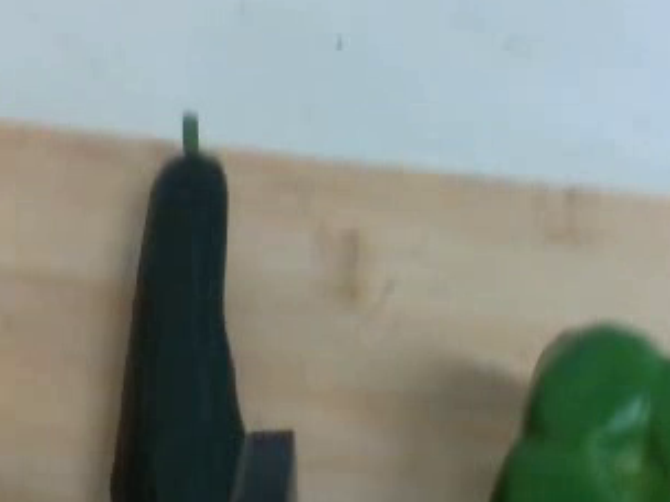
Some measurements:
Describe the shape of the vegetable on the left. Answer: It is long and roughly cylindrical, narrowing towards the stem end.
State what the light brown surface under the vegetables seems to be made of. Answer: Wood
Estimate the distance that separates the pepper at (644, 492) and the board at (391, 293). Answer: ~11.5 centimetres.
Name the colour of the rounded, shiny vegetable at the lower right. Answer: Bright green
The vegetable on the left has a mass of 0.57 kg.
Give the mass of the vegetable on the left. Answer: The vegetable on the left has a mass of 0.57 kg.
